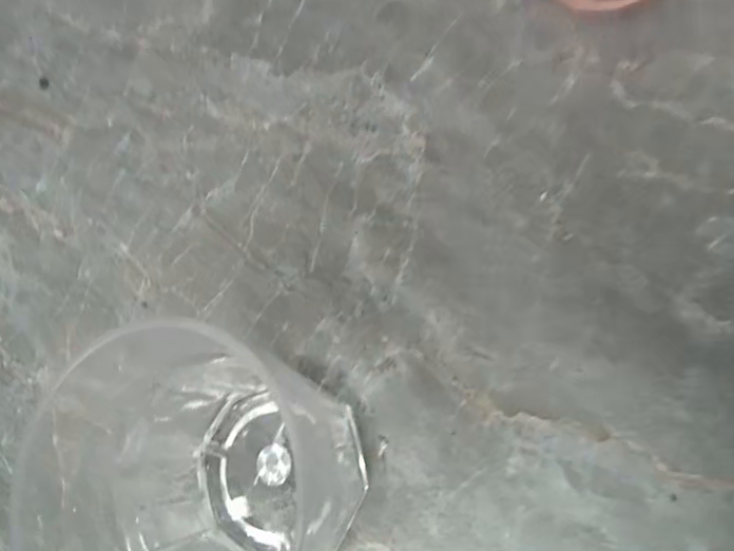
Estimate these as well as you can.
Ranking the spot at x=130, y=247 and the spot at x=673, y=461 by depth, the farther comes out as the spot at x=130, y=247.
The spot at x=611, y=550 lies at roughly 23.2cm from the camera.
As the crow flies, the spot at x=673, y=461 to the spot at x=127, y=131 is 24.6cm.
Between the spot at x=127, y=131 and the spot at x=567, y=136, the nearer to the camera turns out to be the spot at x=567, y=136.
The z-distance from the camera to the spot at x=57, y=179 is 31.5cm.
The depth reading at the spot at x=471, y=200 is 26.2cm.
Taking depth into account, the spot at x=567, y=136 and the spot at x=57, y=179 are 22.0cm apart.
